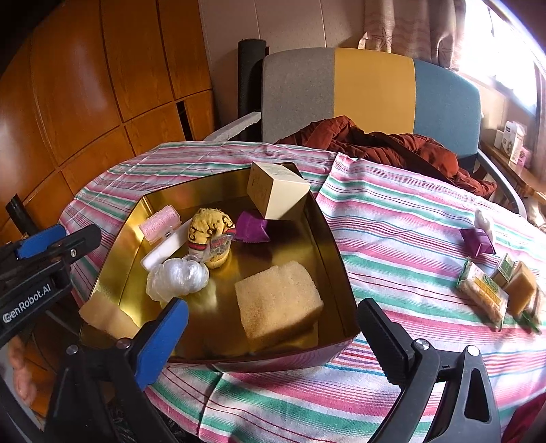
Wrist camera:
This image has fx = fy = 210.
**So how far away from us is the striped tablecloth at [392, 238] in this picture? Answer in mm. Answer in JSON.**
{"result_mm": 253}

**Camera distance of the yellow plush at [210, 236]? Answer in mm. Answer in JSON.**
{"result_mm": 218}

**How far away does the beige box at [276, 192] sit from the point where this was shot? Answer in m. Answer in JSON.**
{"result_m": 0.238}

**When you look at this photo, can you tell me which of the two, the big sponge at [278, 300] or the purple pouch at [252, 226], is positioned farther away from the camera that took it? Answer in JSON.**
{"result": "purple pouch"}

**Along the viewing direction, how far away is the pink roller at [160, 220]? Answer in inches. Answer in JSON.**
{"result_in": 11.4}

